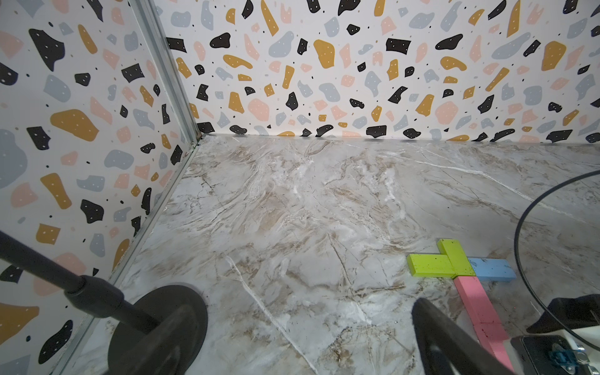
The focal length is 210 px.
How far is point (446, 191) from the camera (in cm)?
43.5
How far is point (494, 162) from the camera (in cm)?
49.7
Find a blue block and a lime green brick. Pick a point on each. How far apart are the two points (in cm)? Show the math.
Blue block: at (492, 270), depth: about 31.7 cm
Lime green brick: at (448, 246), depth: about 34.1 cm
Gap in the image plane: about 5.6 cm
Depth gap = 34.1 - 31.7 = 2.4 cm
Total distance = sqrt(gap in the image plane^2 + depth gap^2) = sqrt(5.6^2 + 2.4^2) = 6.1 cm
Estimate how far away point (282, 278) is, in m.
0.321
